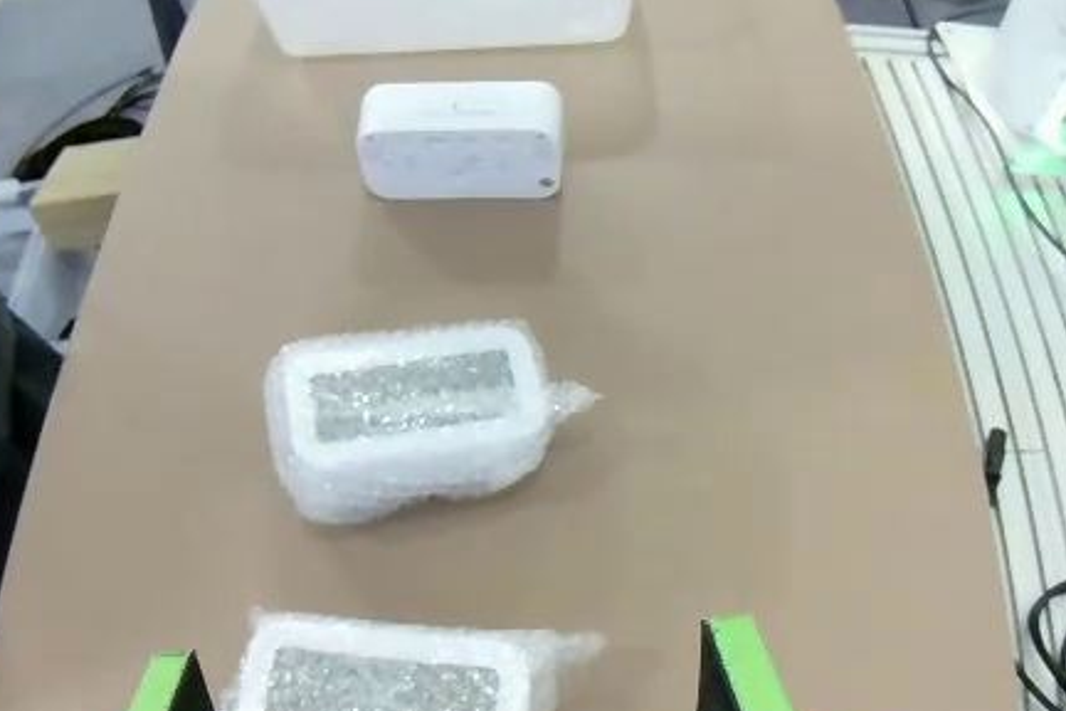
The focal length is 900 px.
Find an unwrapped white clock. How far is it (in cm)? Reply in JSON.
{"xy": [460, 141], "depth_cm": 56.4}
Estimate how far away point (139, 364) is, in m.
0.58
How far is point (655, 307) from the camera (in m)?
0.55
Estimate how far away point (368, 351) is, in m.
0.48
